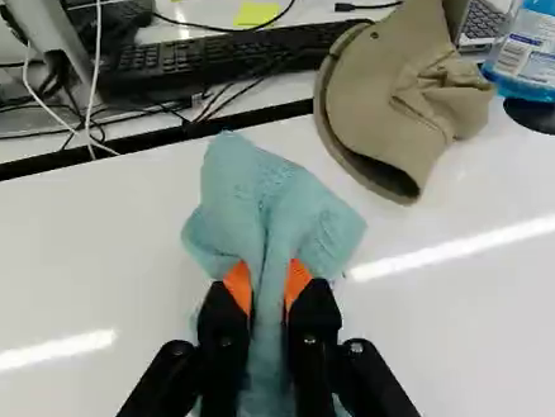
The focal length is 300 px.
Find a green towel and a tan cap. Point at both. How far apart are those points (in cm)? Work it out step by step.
Green towel: pixel (259, 202), depth ≈ 16.0 cm
Tan cap: pixel (387, 95), depth ≈ 37.8 cm
Offset across the image ≈ 21.3 cm
Depth offset = 37.8 - 16.0 = 21.8 cm
Total distance = √(offset across the image² + depth offset²) = √(21.3² + 21.8²) = 30.5 cm
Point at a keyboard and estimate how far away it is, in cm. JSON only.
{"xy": [216, 56], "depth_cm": 42.9}
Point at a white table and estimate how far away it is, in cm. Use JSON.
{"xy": [39, 271], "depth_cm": 28.4}
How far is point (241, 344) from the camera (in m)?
0.122
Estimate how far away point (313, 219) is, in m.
0.165
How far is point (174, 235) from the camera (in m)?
0.302
